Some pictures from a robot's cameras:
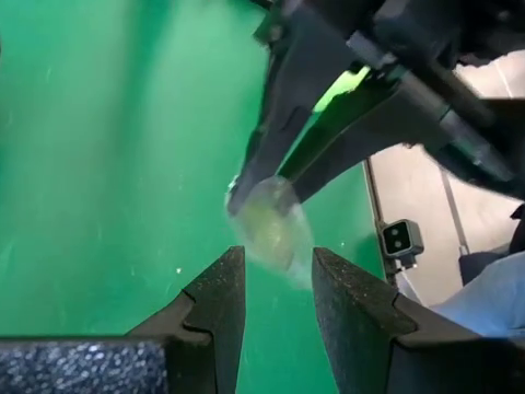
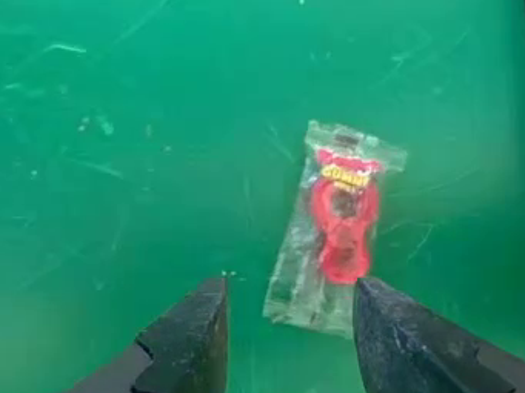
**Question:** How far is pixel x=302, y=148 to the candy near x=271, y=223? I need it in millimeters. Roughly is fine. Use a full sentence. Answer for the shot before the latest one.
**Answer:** The segment joining pixel x=302, y=148 and the candy near x=271, y=223 has a length of 39 millimeters.

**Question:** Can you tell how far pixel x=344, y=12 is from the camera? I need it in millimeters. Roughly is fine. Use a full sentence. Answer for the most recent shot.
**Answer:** Pixel x=344, y=12 has a depth from the camera of 210 millimeters.

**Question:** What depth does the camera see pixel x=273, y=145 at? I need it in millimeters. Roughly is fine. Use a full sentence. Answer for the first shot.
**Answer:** As far as I can tell, pixel x=273, y=145 is 131 millimeters from the camera.

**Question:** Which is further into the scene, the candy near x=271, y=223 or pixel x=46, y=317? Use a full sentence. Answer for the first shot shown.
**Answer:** Comparing the candy near x=271, y=223 with pixel x=46, y=317, the object at greater depth is pixel x=46, y=317.

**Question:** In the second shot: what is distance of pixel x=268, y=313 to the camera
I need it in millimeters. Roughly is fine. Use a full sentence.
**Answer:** Along the camera's viewing axis, pixel x=268, y=313 is 198 millimeters out.

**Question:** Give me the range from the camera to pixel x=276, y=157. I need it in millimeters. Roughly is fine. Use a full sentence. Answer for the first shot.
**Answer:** The camera is separated from pixel x=276, y=157 by 133 millimeters.

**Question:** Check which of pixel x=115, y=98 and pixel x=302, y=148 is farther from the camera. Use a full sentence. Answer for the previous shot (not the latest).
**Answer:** Of pixel x=115, y=98 and pixel x=302, y=148, the more distant from the viewpoint is pixel x=115, y=98.

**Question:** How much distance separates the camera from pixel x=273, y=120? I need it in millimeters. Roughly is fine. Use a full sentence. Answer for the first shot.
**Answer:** The z-distance from the camera to pixel x=273, y=120 is 128 millimeters.

